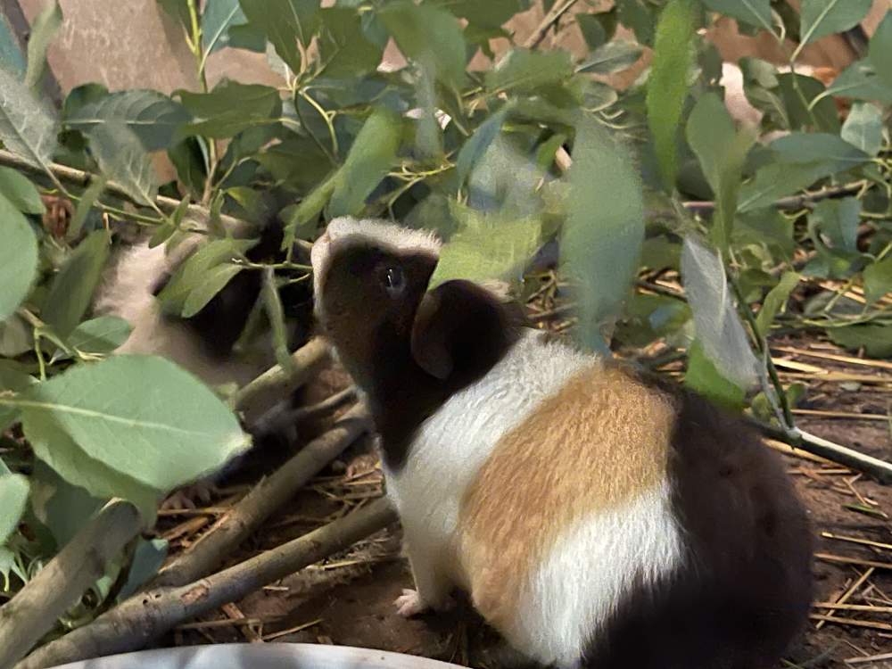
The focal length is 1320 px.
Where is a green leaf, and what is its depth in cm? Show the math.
Location: (128, 426)
Opposite edges: (0, 403), (246, 437)
Size in pixels = √((246 − 0)² + (437 − 403)²) = 248 px
Real size ≈ 6.4 cm
Depth = focal length × real size / size in pixels = 1320 × 6.4 / 248 = 34.1 cm
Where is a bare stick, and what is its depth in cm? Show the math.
Location: (263, 501)
Opposite edges: (152, 585), (365, 412)
Size in pixels = √((365 − 152)² + (585 − 412)²) = 274 px
Real size ≈ 12.0 cm
Depth = focal length × real size / size in pixels = 1320 × 12.0 / 274 = 57.8 cm
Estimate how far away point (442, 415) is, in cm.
47.4
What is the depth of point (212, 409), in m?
0.336
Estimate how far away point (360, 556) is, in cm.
57.3
